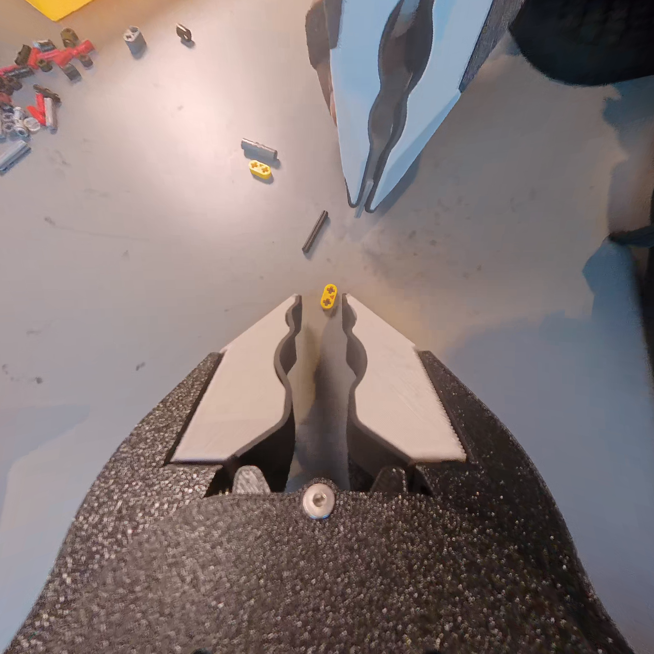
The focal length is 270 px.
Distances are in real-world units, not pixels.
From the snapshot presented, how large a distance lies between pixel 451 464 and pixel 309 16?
0.21 metres

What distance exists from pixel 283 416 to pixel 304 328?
0.09 metres

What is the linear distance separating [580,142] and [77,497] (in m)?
0.39

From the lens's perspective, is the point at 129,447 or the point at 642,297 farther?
the point at 642,297

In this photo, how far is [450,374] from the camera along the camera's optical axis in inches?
3.43

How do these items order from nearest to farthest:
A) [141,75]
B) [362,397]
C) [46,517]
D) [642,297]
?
1. [362,397]
2. [46,517]
3. [642,297]
4. [141,75]

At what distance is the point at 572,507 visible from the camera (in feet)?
0.47

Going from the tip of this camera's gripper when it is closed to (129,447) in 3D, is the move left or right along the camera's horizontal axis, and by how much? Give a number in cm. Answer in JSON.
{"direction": "left", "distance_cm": 4.8}

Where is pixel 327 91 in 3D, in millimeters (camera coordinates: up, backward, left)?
(142, -165, 0)

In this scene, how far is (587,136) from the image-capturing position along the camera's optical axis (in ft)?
0.68

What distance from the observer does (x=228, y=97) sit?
19.9cm

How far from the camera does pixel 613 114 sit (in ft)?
0.70

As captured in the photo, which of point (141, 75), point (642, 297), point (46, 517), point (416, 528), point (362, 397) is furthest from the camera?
point (141, 75)

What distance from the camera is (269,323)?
11.1 cm

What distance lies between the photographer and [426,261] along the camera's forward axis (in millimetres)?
176

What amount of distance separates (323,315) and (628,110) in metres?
0.29

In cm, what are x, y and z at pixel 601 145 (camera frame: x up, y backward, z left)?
(13.6, -20.5, -20.5)

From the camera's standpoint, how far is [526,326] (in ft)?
0.55

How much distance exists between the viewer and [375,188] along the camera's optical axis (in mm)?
145

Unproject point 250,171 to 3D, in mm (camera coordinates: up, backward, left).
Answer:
(105, -184, 51)

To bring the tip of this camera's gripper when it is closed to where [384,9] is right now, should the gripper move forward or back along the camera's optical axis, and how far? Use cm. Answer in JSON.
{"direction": "back", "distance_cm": 3.7}

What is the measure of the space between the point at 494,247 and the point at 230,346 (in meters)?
0.18

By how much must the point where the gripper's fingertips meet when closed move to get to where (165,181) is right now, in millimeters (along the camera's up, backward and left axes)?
(81, -27, 106)

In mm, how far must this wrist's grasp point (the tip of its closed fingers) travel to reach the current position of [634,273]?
205

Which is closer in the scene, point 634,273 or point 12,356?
point 12,356

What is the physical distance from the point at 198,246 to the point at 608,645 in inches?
7.94

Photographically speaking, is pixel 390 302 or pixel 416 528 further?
pixel 390 302
